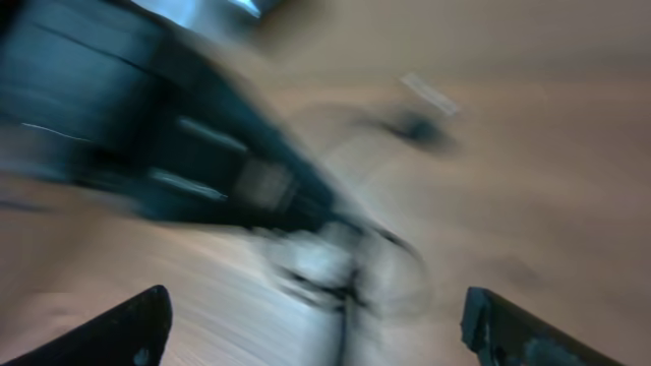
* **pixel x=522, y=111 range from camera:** 16 inches
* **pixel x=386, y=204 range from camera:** 17 inches
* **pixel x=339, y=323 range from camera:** 15 inches
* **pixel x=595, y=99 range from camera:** 15 inches
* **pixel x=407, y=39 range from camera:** 20 inches
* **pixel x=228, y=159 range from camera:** 5 inches
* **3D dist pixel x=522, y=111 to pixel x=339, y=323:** 14 inches
